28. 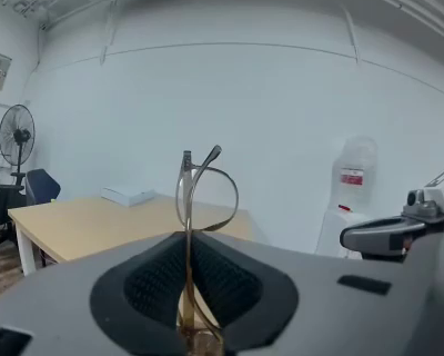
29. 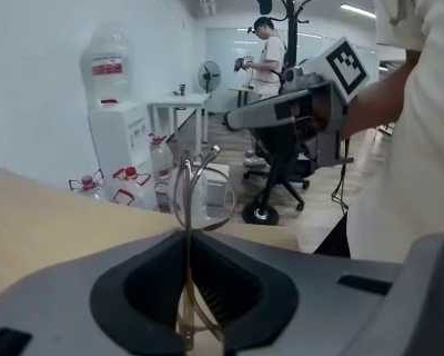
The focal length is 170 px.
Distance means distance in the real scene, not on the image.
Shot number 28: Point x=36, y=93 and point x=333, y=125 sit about 3.80 metres from each other.
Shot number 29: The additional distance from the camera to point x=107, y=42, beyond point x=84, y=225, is 0.31 metres.
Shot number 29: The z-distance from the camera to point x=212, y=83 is 3.85 metres.
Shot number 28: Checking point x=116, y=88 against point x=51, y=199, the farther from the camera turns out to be point x=116, y=88.
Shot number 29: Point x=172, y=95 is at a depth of 1.97 metres.
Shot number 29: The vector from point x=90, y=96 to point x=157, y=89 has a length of 1.20 metres.
